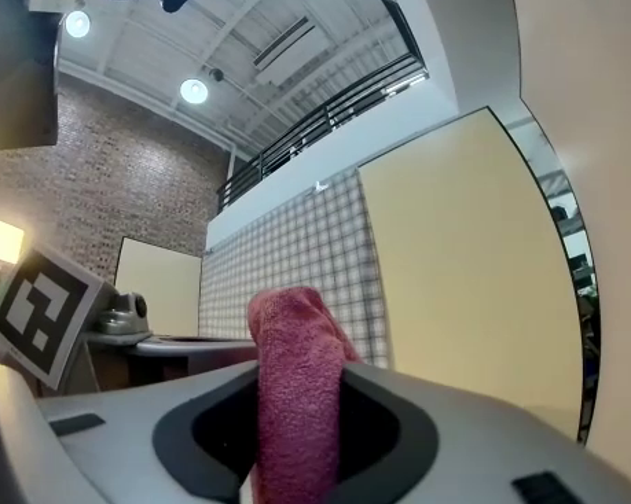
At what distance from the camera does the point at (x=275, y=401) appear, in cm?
7.6 centimeters.
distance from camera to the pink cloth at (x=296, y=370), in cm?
8.4 centimeters.
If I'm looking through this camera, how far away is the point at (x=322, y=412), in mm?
74 millimeters.
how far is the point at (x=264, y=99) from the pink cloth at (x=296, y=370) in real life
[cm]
495.3 centimeters.
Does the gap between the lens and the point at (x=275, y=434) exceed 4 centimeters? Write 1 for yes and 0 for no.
1
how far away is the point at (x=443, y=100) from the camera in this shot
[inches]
56.7 inches.
